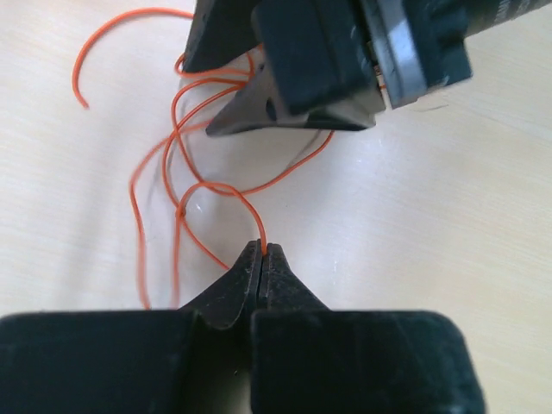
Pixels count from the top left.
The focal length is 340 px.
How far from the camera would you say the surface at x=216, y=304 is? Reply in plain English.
In this image, the depth of the surface at x=216, y=304 is roughly 8.2 centimeters.
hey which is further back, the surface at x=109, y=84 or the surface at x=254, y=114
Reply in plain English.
When the surface at x=109, y=84 and the surface at x=254, y=114 are compared by camera distance, the farther is the surface at x=109, y=84.
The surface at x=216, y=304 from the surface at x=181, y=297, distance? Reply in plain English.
Measured in 3D, the distance from the surface at x=216, y=304 to the surface at x=181, y=297 is 10.8 centimeters.
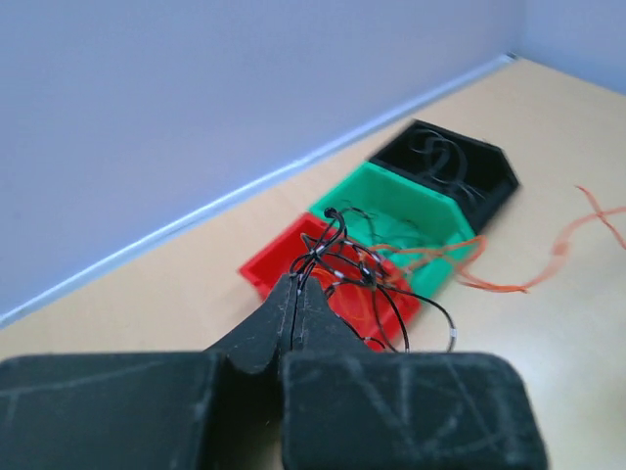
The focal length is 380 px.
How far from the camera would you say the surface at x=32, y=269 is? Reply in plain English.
In this image, the depth of the surface at x=32, y=269 is roughly 56.1 centimeters.
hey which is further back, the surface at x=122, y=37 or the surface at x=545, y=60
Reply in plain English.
When the surface at x=122, y=37 and the surface at x=545, y=60 are compared by camera distance, the farther is the surface at x=545, y=60.
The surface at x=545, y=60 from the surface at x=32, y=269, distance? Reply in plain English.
Measured in 3D, the distance from the surface at x=545, y=60 to the surface at x=32, y=269 is 101.1 centimeters.
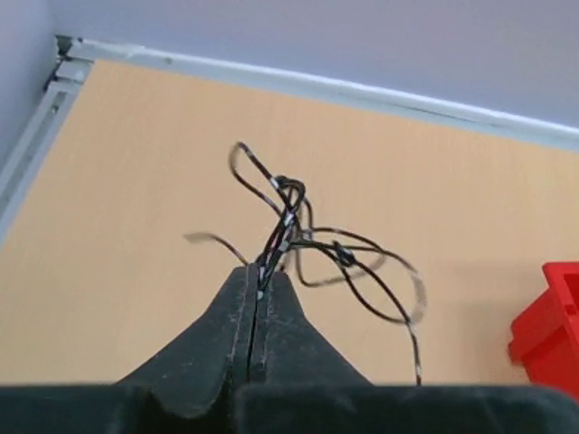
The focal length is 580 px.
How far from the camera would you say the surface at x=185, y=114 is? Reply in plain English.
In this image, the depth of the surface at x=185, y=114 is roughly 51.6 centimeters.
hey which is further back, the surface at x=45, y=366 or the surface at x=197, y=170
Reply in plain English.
When the surface at x=45, y=366 and the surface at x=197, y=170 are compared by camera distance, the farther is the surface at x=197, y=170.
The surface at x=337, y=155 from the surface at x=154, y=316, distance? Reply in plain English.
Measured in 3D, the distance from the surface at x=337, y=155 to the surface at x=154, y=316 is 21.4 centimeters.
